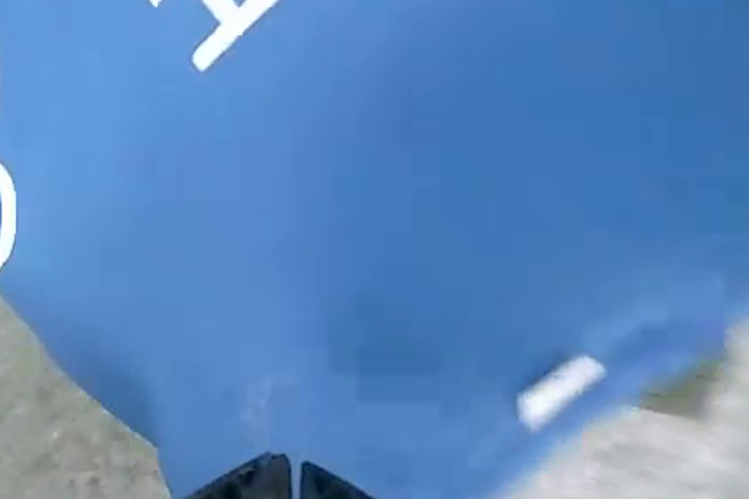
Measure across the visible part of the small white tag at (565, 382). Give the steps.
Physical size ≈ 1.6 cm
Opposite edges: (521, 418), (594, 360)
Size in the image = √((594 − 521)² + (418 − 360)²) = 93 px
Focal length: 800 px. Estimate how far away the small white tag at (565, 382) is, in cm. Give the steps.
Depth = focal length × physical size / size in the image = 800 × 1.6 / 93 = 13.8 cm
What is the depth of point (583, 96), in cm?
13.5
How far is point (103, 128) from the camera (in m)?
0.141
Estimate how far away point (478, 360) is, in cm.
14.5
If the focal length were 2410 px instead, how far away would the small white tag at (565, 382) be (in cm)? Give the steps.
Depth = focal length × physical size / size in the image = 2410 × 1.6 / 93 = 41.5 cm
